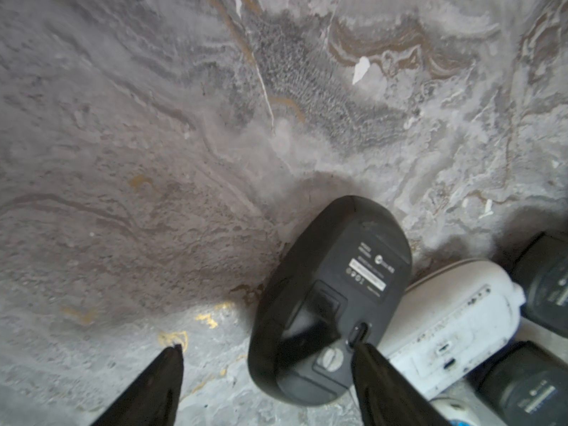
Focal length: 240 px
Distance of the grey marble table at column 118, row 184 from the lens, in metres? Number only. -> 0.095
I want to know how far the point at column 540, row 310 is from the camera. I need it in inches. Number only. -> 6.0
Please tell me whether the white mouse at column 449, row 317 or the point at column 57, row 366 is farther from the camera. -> white mouse at column 449, row 317
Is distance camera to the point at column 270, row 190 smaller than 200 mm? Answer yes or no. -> Yes
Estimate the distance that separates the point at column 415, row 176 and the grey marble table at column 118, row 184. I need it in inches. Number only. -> 5.8
